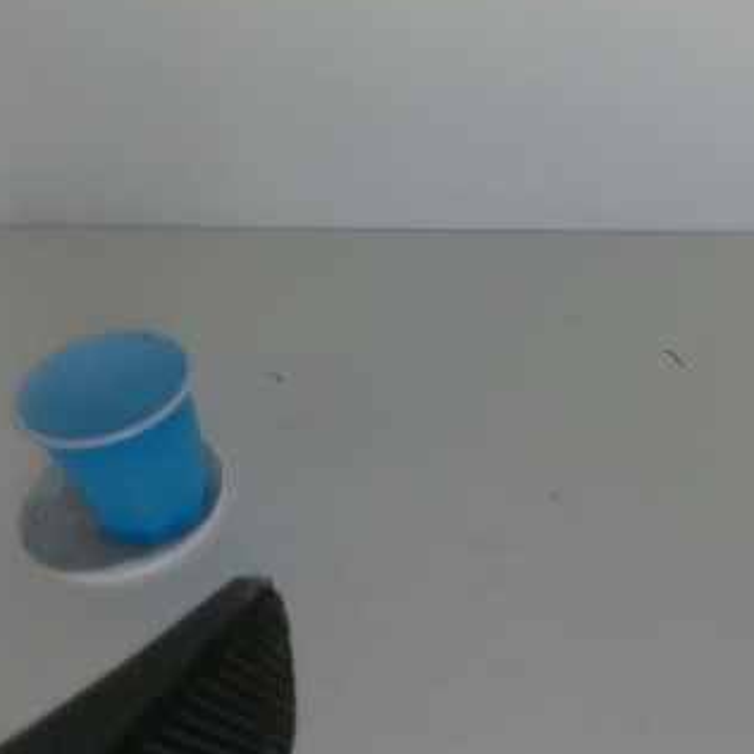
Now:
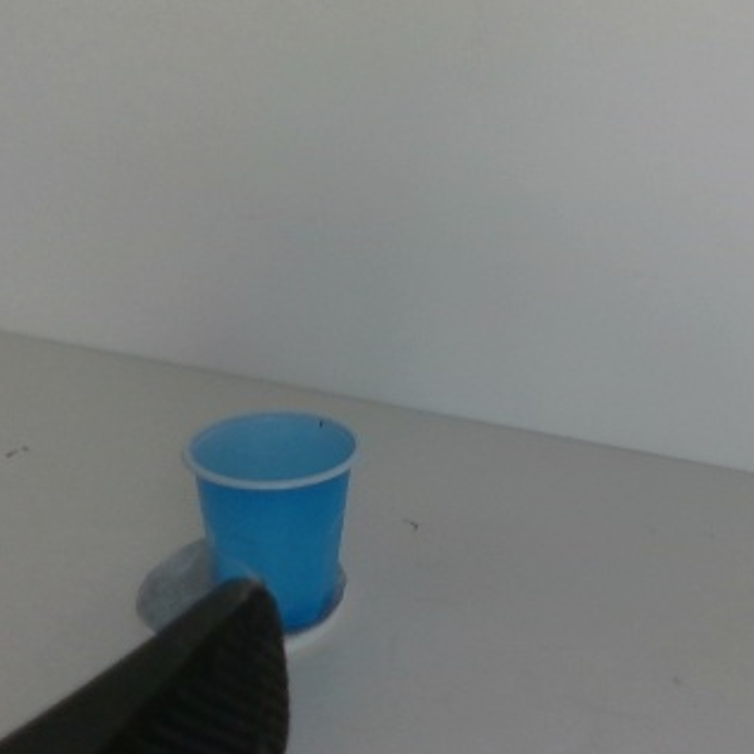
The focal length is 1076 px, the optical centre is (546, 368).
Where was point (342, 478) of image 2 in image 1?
[185, 403]
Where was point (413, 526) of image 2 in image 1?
[279, 378]
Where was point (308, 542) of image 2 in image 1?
[170, 466]
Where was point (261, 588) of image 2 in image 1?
on the gripper
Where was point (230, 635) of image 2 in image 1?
on the gripper
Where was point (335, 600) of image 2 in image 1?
[215, 489]
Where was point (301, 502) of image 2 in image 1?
[150, 441]
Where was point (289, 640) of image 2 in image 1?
[180, 545]
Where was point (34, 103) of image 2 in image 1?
out of view
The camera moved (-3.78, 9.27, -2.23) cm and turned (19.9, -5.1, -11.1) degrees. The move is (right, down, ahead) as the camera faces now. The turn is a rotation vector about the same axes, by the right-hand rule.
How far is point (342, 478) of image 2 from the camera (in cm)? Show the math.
Same point in image 1: (185, 403)
Lens distortion: small
With the camera's turn undone = (185, 403) rotated by (-19.9, 5.1, 11.1) degrees = (233, 722)
Disparity in y = 722 - 478 = 244 px
Pixels from centre = 722 - 368 = 354 px
Depth = (focal length * move down - pixels from centre * move ahead) / disparity = (1076 * 9.27 - 354 * (-2.23)) / 244 = (9974.52 - (-789.42)) / 244 = 10763.94 / 244 = 44.1 cm
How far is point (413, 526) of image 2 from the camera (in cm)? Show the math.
Same point in image 1: (279, 378)
Lens distortion: small
With the camera's turn undone = (279, 378) rotated by (-19.9, 5.1, 11.1) degrees = (333, 716)
Disparity in y = 716 - 526 = 190 px
Pixels from centre = 716 - 368 = 348 px
Depth = (focal length * move down - pixels from centre * move ahead) / disparity = (1076 * 9.27 - 348 * (-2.23)) / 190 = (9974.52 - (-776.04)) / 190 = 10750.56 / 190 = 56.6 cm
